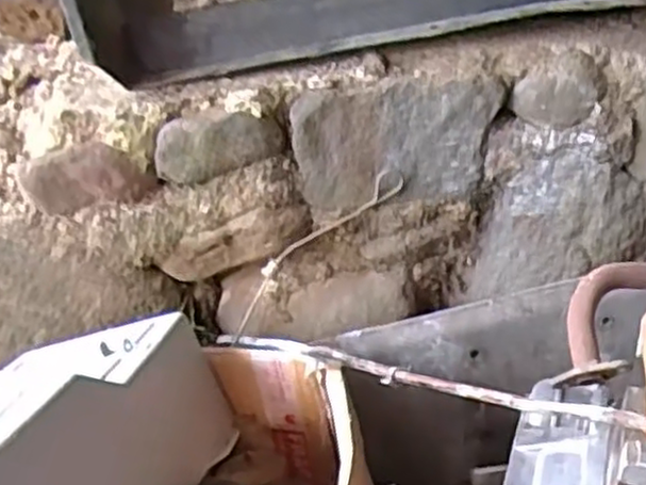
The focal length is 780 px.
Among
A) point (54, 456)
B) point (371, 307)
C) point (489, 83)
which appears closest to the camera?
point (54, 456)

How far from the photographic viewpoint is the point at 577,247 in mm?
914

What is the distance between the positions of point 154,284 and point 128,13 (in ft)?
0.939

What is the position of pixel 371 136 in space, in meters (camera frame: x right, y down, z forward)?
(0.057, -0.114, 0.865)

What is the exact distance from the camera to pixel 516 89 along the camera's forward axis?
852mm

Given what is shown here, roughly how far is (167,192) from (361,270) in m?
0.228

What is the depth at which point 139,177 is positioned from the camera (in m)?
0.884

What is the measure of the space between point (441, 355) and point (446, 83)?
322 millimetres

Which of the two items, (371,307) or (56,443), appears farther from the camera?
(371,307)

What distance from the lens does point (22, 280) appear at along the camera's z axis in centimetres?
88.9

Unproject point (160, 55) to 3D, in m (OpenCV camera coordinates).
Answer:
(-0.164, -0.194, 0.886)

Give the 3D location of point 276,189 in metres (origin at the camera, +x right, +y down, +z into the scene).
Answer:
(-0.046, -0.057, 0.884)

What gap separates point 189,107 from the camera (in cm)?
86.5

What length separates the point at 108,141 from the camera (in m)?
0.863

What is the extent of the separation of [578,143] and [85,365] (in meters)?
0.557

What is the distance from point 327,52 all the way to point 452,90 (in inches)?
5.53

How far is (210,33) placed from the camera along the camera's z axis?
2.913 ft

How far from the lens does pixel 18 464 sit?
573 millimetres

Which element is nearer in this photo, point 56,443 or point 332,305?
point 56,443

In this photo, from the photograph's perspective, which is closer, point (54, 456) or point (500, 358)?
point (54, 456)

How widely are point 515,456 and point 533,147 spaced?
1.333 feet

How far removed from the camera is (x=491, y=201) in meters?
0.905

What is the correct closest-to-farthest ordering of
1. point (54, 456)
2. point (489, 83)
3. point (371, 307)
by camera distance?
point (54, 456), point (489, 83), point (371, 307)
